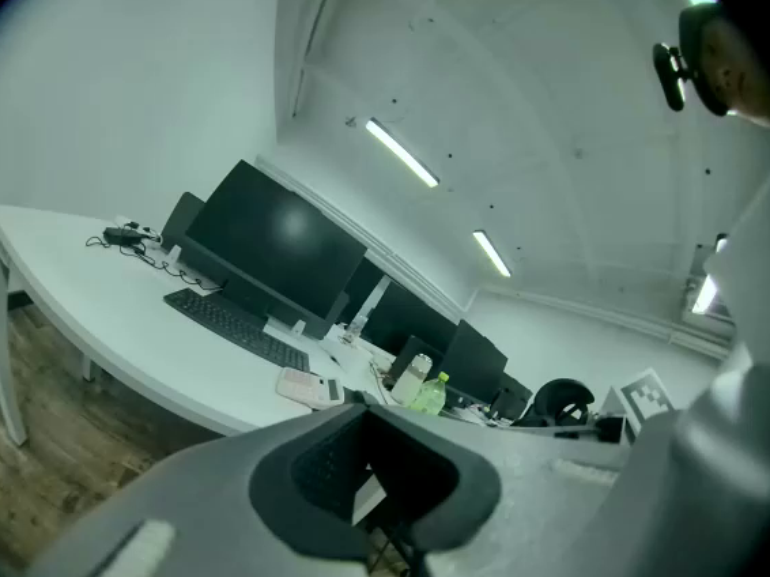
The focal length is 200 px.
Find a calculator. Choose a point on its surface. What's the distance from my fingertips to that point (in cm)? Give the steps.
Where the fingertips would meet: at (376, 396), depth ≈ 11.0 cm
Calculator: at (306, 384), depth ≈ 44.7 cm
Ahead = object depth - fingertip depth = 44.7 - 11.0 = 33.7 cm
Right of the fingertips ≈ -13.7 cm
Down from the fingertips ≈ 13.7 cm
Total distance = √(ahead² + right² + down²) = √(33.7² + (-13.7)² + 13.7²) = 38.9 cm
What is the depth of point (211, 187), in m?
1.863
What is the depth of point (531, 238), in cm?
251.2
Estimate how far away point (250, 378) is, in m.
0.364
